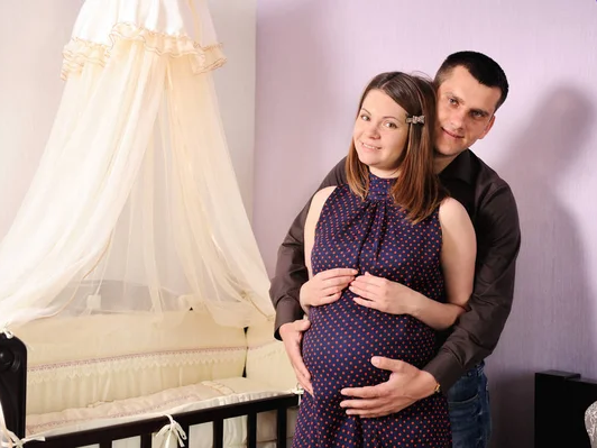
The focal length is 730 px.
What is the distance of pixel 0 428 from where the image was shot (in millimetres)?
1742

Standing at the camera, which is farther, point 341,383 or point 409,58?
point 409,58

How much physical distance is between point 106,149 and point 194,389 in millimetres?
981

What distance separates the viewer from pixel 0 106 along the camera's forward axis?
2.86 metres

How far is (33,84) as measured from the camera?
2.93 meters

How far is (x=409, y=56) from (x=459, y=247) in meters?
1.22

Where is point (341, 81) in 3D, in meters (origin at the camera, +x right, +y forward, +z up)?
(0.18, 2.96, 0.58)

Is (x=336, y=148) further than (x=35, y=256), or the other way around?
(x=336, y=148)

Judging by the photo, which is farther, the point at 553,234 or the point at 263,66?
the point at 263,66

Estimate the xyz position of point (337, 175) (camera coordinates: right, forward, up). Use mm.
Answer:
(105, 1979, 131)

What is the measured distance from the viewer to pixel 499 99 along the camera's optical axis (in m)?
1.84

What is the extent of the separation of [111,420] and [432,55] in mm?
1581

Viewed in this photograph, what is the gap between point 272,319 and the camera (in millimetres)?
2753

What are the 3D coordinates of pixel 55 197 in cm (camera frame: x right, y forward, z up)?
(-74, 222, 8)

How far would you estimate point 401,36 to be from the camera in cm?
266

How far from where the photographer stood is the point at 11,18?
2.89m

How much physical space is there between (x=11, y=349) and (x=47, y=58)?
5.22 ft

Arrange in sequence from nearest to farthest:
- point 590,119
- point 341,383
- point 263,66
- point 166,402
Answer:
point 341,383 → point 590,119 → point 166,402 → point 263,66

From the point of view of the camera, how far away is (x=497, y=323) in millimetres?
1679

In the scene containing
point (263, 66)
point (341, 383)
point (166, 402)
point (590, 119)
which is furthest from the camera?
point (263, 66)

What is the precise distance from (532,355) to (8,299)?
1.54m

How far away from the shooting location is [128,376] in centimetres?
266

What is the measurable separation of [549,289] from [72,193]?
1.46m
